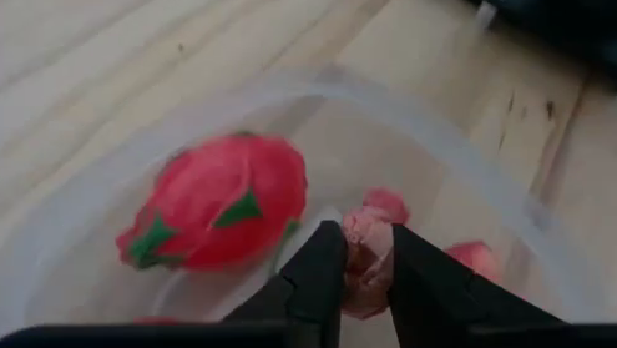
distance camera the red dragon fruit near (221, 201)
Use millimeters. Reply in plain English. Its depth is about 138 millimetres.
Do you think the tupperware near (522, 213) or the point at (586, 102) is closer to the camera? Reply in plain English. The tupperware near (522, 213), it seems.
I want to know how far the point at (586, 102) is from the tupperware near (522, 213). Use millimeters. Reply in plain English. It comes to 107 millimetres.
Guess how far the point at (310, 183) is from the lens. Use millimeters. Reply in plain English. The camera is 201 millimetres from the point at (310, 183).
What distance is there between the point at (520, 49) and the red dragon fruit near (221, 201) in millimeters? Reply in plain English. Just about 243 millimetres.
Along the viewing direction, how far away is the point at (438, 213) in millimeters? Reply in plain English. Around 201 millimetres.
